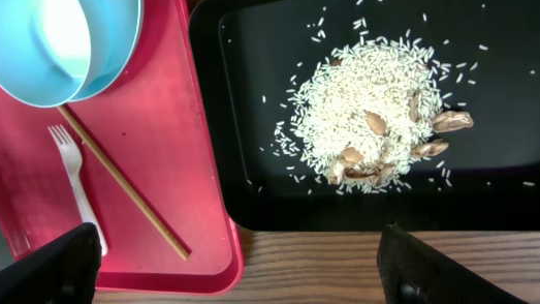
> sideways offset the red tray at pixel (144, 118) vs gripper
left by 9.0 centimeters
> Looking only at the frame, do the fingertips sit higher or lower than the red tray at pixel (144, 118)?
lower
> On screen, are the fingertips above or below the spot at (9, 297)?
above
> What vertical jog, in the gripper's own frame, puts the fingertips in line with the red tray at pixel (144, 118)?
down by 6.1 centimeters
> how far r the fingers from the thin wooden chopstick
27.9 centimeters
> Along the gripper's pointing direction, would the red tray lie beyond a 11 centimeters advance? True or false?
true
